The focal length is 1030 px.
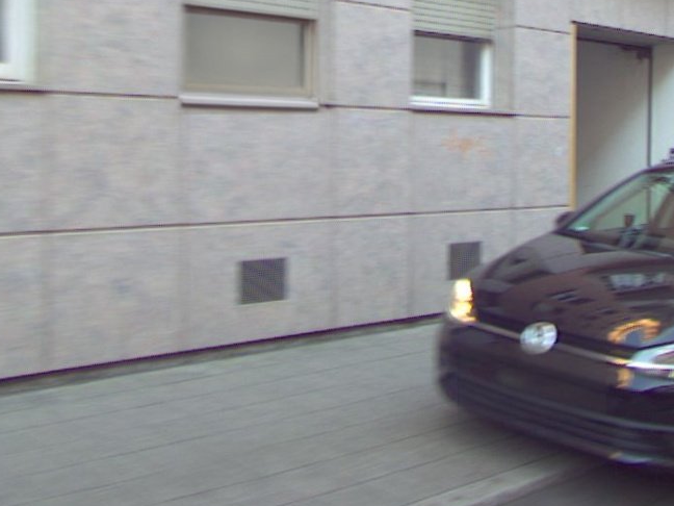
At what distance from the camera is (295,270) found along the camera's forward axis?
23.3 ft

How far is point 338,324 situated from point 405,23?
2.20 meters

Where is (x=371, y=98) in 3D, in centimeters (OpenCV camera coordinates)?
(25, -108, 749)

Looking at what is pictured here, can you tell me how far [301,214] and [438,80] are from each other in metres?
2.43

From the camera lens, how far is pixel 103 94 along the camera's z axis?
590cm

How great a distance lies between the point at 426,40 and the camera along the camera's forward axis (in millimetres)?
8787

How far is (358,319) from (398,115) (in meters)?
1.48

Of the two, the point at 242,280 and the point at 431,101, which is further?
the point at 431,101

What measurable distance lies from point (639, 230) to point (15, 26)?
3983mm

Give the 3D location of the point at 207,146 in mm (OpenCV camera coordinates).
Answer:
(-820, -649, 6445)

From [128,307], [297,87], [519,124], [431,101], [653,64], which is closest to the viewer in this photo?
[128,307]

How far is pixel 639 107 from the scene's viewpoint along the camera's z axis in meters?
11.5

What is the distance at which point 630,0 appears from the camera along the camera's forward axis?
389 inches

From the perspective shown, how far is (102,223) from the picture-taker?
5.97m

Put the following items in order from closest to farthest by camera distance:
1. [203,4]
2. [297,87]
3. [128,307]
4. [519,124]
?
[128,307]
[203,4]
[297,87]
[519,124]

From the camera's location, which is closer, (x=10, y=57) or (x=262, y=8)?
(x=10, y=57)

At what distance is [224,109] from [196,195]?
0.56 m

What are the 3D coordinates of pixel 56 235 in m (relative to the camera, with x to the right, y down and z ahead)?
(-1.59, -0.09, 5.76)

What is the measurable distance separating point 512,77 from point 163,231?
3.81 meters

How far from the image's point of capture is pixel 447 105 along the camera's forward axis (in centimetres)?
808

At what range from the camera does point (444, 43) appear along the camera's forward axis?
29.2 ft

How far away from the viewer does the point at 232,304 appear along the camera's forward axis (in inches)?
264

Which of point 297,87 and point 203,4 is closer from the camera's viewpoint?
point 203,4
